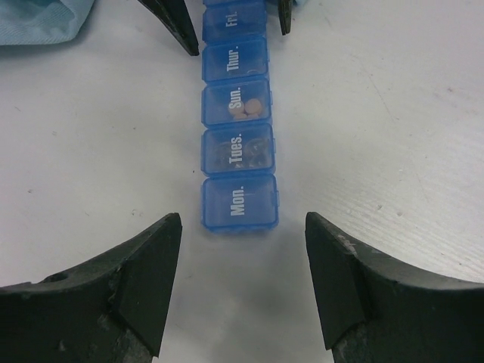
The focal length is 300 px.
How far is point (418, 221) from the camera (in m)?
0.152
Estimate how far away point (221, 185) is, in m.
0.156
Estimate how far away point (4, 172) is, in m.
0.208
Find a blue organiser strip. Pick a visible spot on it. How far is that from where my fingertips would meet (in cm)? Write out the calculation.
Where the fingertips would meet: at (241, 219), depth ≈ 14.9 cm
Blue organiser strip: at (239, 190), depth ≈ 15.3 cm
Ahead = object depth − fingertip depth = 15.3 − 14.9 = 0.4 cm
Right of the fingertips ≈ -0.1 cm
Down from the fingertips ≈ -1.4 cm
Distance = √(ahead² + right² + down²) = √(0.4² + (-0.1)² + (-1.4)²) = 1.5 cm
